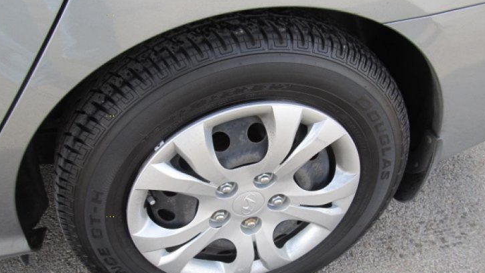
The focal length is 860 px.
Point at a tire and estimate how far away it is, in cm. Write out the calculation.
Position in the image: (202, 92)
Edge pixels: (57, 199), (390, 76)
Apparent span = √((390 − 57)² + (199 − 76)²) = 355 px
Physical span ≈ 57.1 cm
Depth = focal length × physical span ÷ apparent span = 860 × 57.1 ÷ 355 = 138.3 cm
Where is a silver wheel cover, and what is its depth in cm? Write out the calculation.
Position in the image: (245, 196)
Edge pixels: (132, 239), (356, 150)
Apparent span = √((356 − 132)² + (239 − 150)²) = 241 px
Physical span ≈ 42.0 cm
Depth = focal length × physical span ÷ apparent span = 860 × 42.0 ÷ 241 = 149.9 cm
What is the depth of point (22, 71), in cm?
125.0
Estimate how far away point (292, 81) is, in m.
1.38
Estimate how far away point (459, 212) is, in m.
1.88
